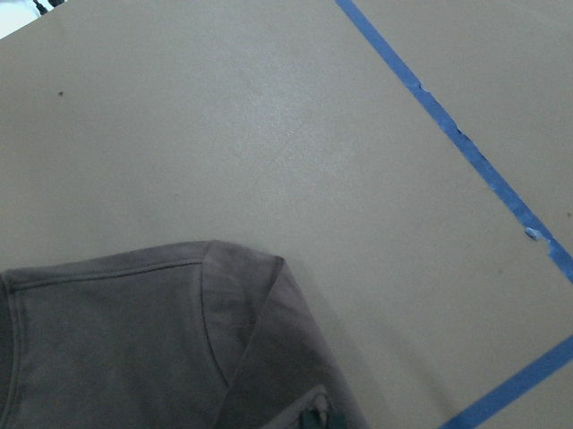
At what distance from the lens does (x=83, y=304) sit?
257mm

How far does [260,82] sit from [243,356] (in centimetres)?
18.4

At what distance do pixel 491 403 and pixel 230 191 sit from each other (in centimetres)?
19.4

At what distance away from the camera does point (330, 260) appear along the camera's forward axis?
252 millimetres

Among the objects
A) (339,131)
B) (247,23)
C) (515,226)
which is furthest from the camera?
(247,23)

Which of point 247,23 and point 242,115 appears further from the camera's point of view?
point 247,23

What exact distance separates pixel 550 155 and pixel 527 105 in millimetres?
37

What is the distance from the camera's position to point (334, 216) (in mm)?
260

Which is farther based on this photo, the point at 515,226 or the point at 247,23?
the point at 247,23

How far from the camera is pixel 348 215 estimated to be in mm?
260

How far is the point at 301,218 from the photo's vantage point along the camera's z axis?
0.262m

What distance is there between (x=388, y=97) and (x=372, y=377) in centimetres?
17.9

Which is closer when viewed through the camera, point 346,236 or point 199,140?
point 346,236

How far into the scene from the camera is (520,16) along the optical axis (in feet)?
0.952

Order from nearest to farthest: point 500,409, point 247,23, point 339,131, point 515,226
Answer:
point 500,409 → point 515,226 → point 339,131 → point 247,23

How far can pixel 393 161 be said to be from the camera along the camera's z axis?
0.267m

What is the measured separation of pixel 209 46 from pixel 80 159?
0.124m

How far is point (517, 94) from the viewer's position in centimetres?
27.3

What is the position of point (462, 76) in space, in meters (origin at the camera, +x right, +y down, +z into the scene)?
(0.119, -0.093, 0.281)

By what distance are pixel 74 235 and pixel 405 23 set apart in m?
0.272

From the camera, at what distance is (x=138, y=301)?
0.832ft

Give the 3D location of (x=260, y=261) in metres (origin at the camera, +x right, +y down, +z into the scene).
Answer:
(-0.017, 0.030, 0.255)

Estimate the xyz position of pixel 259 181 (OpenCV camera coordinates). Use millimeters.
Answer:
(-19, -21, 272)
